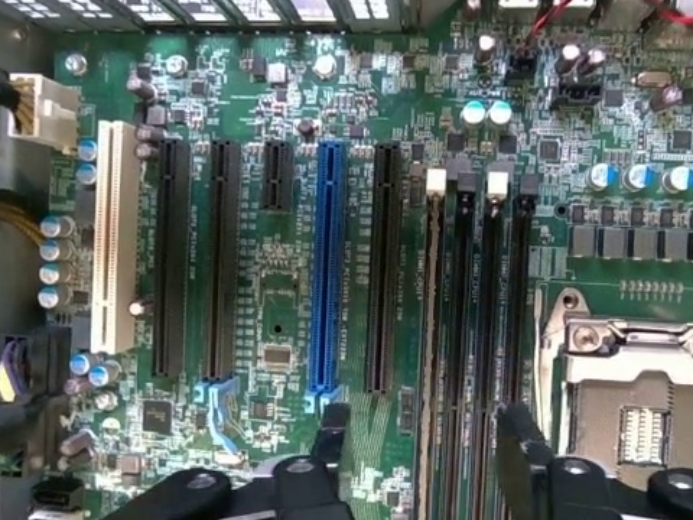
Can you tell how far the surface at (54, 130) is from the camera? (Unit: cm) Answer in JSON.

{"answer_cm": 21}

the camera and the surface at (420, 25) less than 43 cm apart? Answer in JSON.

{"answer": true}

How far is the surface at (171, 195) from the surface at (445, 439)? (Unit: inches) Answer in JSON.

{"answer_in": 5}

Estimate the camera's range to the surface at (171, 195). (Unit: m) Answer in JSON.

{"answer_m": 0.21}

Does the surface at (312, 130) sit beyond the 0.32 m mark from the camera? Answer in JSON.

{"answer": false}

